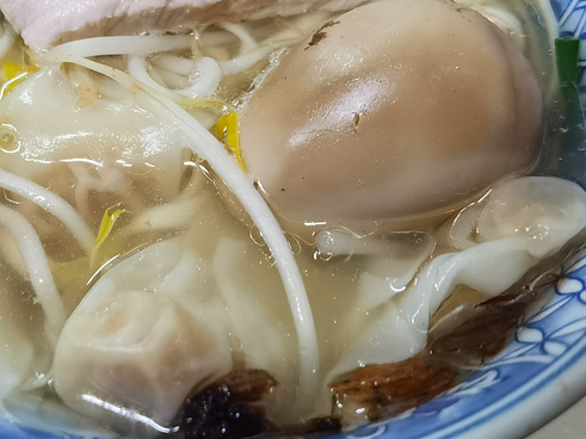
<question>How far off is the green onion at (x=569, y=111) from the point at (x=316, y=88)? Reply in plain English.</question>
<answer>About 2.0 inches apart.</answer>
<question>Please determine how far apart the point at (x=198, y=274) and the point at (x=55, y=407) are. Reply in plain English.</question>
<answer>Somewhere around 1.2 inches.</answer>
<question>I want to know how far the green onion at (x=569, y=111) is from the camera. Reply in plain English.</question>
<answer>That's 5.9 inches.</answer>
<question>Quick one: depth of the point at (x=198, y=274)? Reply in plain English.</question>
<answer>It's roughly 5.5 inches from the lens.</answer>
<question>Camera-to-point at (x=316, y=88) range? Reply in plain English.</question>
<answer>It's 5.4 inches away.</answer>
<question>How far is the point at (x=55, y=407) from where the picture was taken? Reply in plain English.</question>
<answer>That's 4.9 inches.</answer>
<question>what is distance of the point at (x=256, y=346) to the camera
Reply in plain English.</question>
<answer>Looks like 5.1 inches.</answer>
